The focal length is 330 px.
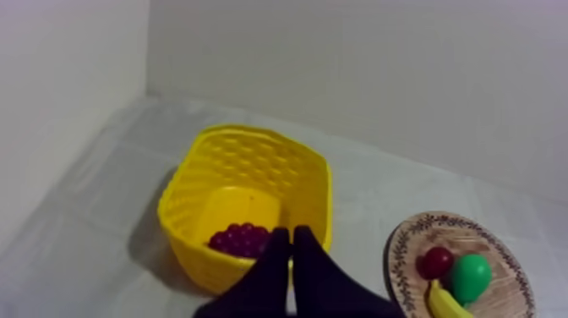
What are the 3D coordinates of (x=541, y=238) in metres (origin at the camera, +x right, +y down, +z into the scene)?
(0.575, 0.170, 0.547)

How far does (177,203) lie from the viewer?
0.38m

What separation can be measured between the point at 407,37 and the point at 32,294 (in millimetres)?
736

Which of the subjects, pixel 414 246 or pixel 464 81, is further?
pixel 464 81

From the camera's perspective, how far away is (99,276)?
1.129ft

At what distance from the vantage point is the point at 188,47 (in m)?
0.65

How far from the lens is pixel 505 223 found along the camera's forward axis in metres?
0.57

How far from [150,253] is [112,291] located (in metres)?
0.08

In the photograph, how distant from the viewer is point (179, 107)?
0.68 meters

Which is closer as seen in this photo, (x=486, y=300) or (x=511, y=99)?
(x=486, y=300)

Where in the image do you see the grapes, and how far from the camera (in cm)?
[240,238], 39.1 cm

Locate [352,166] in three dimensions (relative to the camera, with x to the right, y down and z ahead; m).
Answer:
(0.138, 0.008, 0.644)

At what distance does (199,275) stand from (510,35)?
0.69 m

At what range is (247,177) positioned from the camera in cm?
51.3

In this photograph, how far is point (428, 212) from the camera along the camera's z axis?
557mm

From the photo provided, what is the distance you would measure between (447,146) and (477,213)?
6.54 inches

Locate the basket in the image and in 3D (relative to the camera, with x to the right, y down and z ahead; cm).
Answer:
[304, 182], at (3.1, 3.0, 47.9)

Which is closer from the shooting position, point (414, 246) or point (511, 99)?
point (414, 246)

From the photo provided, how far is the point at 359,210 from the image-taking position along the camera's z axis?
1.790 feet
